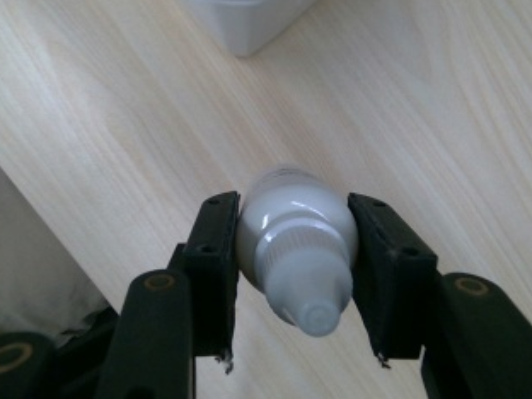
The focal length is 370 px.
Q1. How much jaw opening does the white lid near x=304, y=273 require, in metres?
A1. 0.019 metres or so.

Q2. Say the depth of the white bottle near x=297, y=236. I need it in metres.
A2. That's 0.079 metres.

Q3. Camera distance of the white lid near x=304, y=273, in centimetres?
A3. About 7.2 centimetres from the camera.

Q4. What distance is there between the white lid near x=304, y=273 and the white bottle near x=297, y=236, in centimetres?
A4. Close to 1.0 centimetres.

